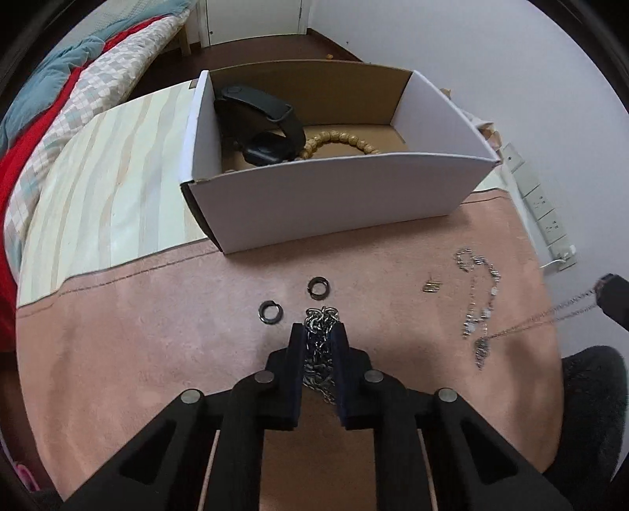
How far is the white box at pixel (334,204) from me, looking through this camera? -> Around 4.9 in.
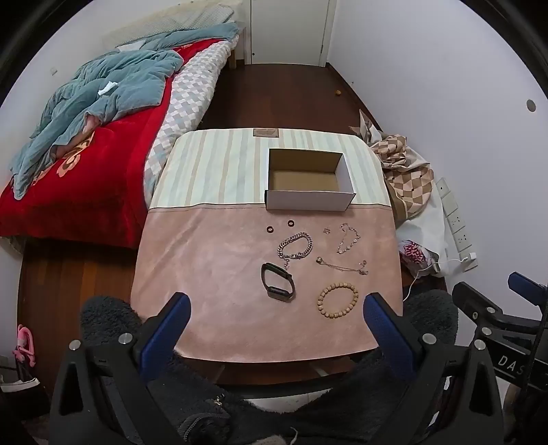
How far is the empty white cardboard box at pixel (310,198) from me, looking through this camera? -> Around 16.4 in.
